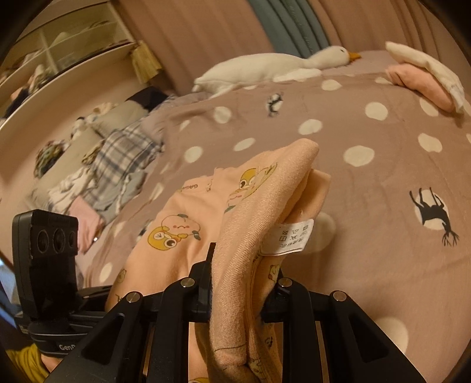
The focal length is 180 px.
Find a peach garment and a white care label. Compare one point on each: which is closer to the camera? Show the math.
Peach garment: at (179, 237), depth ≈ 15.3 cm
White care label: at (285, 238), depth ≈ 9.0 cm
Comparison: 9.0 < 15.3
Closer: white care label
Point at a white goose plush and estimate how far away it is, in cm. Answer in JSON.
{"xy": [243, 71], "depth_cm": 57.8}
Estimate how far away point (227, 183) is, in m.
0.182
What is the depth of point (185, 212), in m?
0.183
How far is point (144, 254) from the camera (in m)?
0.135
